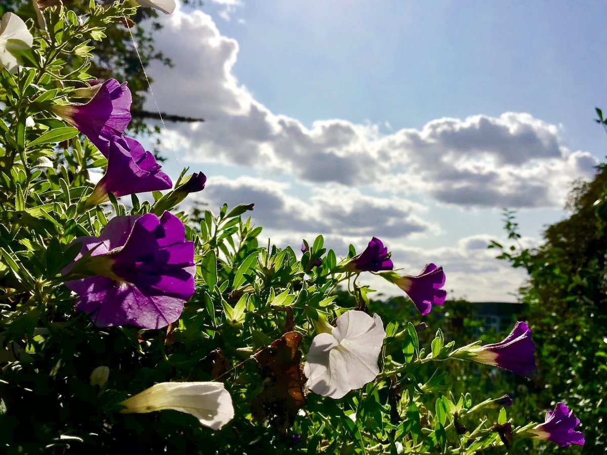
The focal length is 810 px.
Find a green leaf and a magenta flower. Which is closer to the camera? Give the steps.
Green leaf: at (55, 136), depth ≈ 42.5 cm
Magenta flower: at (134, 272), depth ≈ 34.9 cm
Depths: 34.9 < 42.5
Closer to the camera: magenta flower
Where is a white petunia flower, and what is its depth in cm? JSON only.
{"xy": [185, 401], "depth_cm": 35.5}
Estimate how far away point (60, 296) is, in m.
0.386
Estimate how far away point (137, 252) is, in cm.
34.6
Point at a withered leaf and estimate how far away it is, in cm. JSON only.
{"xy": [279, 381], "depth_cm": 39.0}
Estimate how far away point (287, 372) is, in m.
0.387
